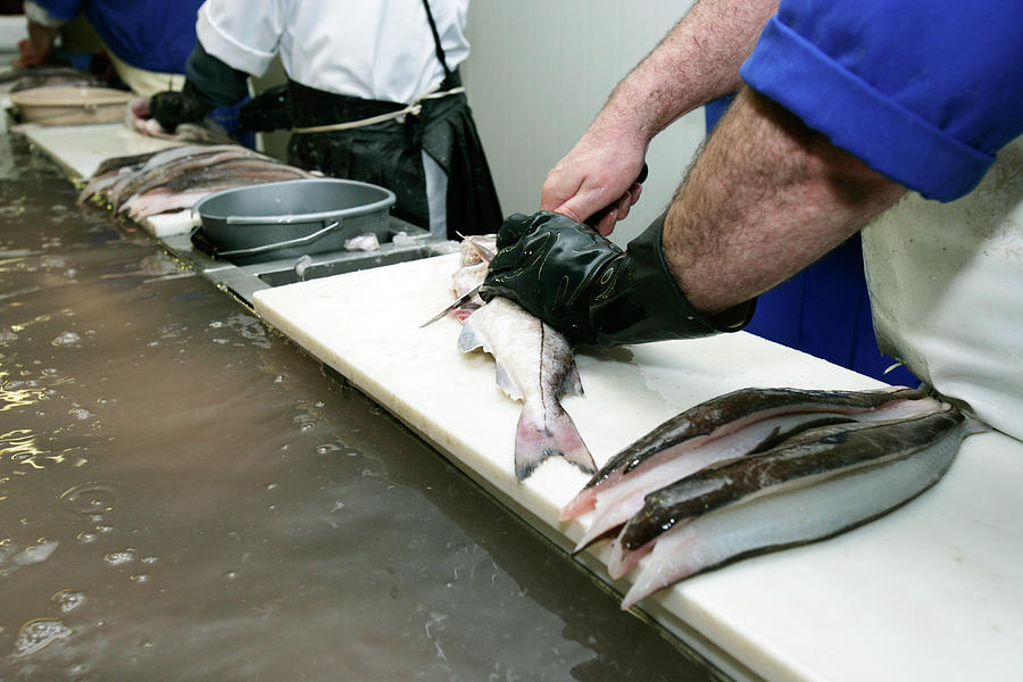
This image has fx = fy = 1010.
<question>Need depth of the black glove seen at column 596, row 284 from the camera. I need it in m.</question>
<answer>1.01 metres</answer>
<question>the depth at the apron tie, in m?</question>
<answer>2.00 metres</answer>
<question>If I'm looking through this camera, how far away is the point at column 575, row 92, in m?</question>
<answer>2.45 metres</answer>
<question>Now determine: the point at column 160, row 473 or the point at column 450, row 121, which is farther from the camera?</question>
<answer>the point at column 450, row 121</answer>
